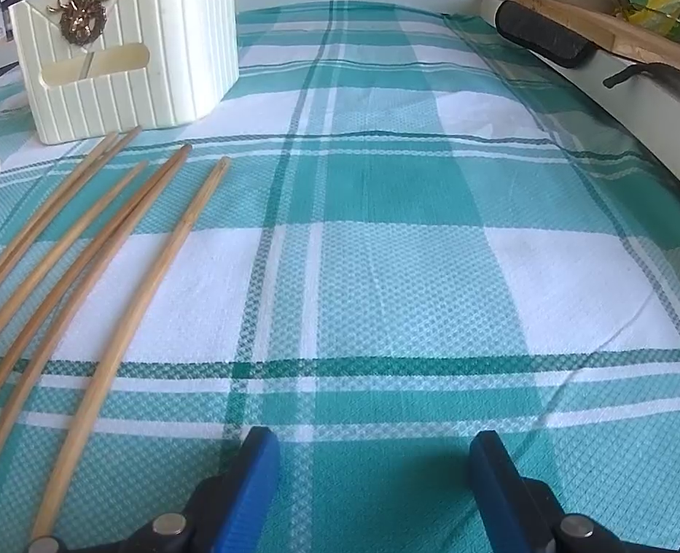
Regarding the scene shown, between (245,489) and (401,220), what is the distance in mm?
145

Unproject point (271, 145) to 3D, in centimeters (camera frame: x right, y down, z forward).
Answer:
(-4.2, -8.0, 26.3)

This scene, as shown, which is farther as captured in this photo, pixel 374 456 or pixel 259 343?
pixel 259 343

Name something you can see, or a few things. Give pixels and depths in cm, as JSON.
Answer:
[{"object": "holder", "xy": [132, 41], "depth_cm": 24.9}]

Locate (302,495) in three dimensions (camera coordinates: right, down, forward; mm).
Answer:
(-11, 59, 112)

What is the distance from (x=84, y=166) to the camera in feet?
0.832

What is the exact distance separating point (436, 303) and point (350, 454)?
68 millimetres

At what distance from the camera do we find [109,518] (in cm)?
10.3

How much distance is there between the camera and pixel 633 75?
261 mm

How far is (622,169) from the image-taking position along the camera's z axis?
253mm

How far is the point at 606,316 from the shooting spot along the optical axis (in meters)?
0.157

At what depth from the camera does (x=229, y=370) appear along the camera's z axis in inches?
5.65

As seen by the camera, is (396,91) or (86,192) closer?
(86,192)

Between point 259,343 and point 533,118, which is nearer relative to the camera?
point 259,343

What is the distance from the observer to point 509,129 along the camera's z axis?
0.935 feet

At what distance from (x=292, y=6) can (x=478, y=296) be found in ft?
2.160

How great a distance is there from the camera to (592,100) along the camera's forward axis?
0.350m

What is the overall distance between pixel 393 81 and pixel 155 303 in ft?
0.911
